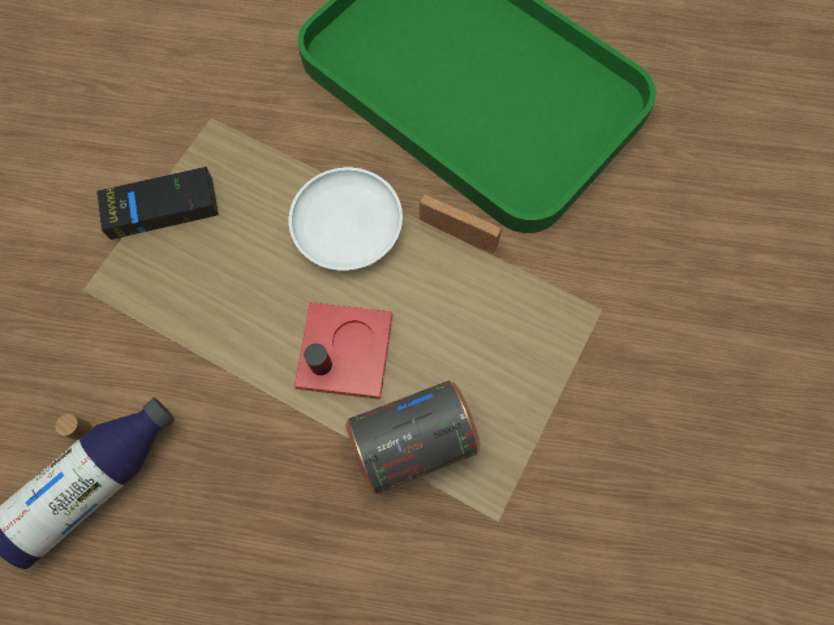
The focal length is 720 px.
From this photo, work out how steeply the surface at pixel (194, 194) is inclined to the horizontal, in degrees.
0 degrees
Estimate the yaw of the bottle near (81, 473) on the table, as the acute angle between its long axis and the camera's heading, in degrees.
48 degrees
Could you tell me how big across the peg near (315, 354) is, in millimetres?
22 mm
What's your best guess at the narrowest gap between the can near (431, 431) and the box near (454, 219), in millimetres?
160 mm
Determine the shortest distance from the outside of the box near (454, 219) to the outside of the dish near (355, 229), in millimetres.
19 mm
